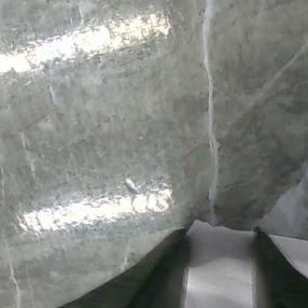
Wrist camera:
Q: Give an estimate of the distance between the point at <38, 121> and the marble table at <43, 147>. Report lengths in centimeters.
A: About 0.9 centimeters.
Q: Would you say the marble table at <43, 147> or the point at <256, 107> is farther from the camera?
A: The marble table at <43, 147>, by depth.
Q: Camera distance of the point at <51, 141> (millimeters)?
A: That's 151 millimeters.
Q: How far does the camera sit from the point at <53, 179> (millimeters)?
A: The point at <53, 179> sits about 156 millimeters away.
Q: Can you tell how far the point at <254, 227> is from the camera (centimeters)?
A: Its depth is about 14.5 centimeters.
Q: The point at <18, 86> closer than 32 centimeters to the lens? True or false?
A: True
